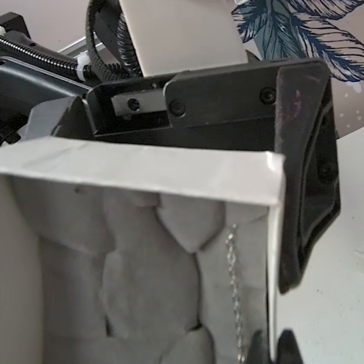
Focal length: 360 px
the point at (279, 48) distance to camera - 66.4 centimeters
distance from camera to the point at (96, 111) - 17.7 centimeters
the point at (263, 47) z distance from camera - 66.8 centimeters
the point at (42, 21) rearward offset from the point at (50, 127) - 55.1 centimeters
